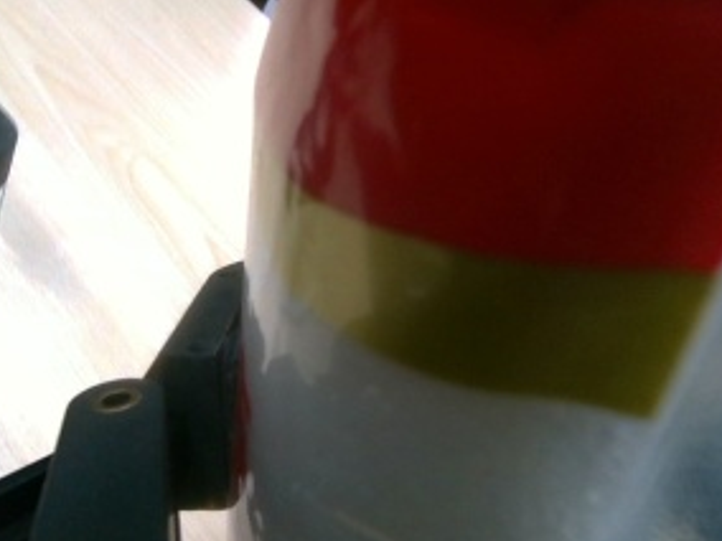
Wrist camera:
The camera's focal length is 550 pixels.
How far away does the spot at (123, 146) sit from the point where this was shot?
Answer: 31.2 centimeters from the camera.
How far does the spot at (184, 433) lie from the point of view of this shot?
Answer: Estimated at 6.9 centimeters.
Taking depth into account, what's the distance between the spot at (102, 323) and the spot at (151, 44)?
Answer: ~29.0 centimeters
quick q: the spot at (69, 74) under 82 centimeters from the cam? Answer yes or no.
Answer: Yes
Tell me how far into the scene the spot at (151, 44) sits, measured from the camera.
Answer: Close to 42.3 centimeters.
